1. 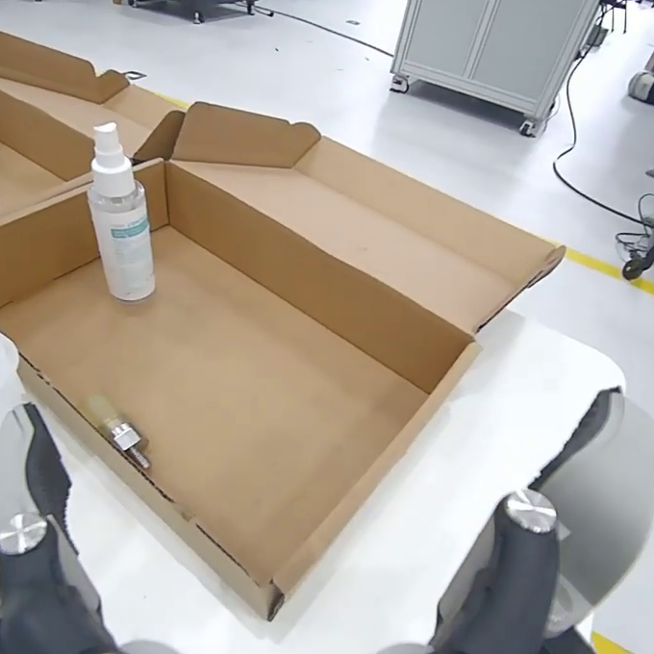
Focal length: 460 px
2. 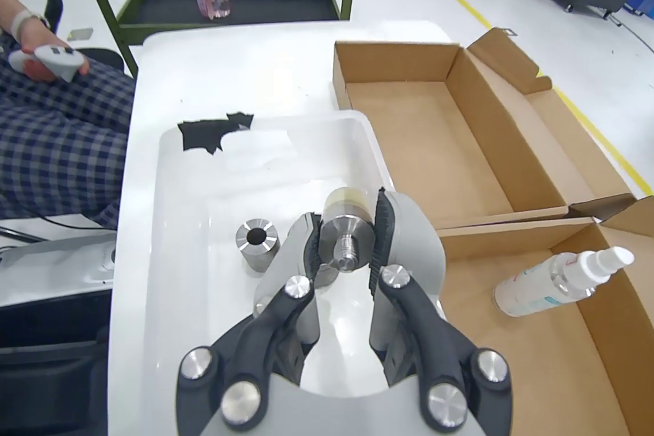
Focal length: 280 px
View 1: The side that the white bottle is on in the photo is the left.
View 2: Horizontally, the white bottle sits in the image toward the right.
